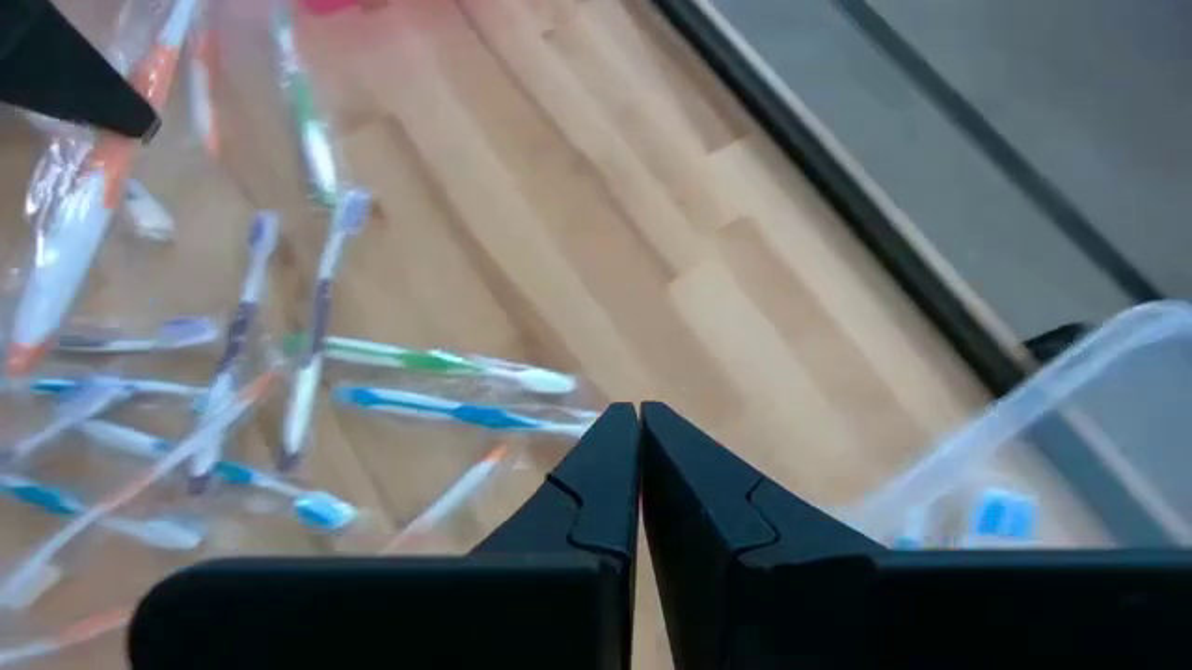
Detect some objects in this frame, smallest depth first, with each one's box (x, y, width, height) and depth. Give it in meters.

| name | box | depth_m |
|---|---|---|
| blue toothbrush | [0, 473, 203, 78] | 0.334 |
| blue toothbrush | [78, 421, 281, 111] | 0.338 |
| blue toothbrush | [961, 488, 78, 59] | 0.348 |
| blue toothbrush | [890, 506, 41, 45] | 0.356 |
| blue toothbrush | [28, 378, 179, 22] | 0.357 |
| blue toothbrush | [333, 385, 257, 52] | 0.368 |
| clear plastic container | [844, 302, 348, 247] | 0.371 |
| green toothbrush | [285, 333, 292, 62] | 0.378 |
| green toothbrush | [274, 0, 63, 207] | 0.432 |

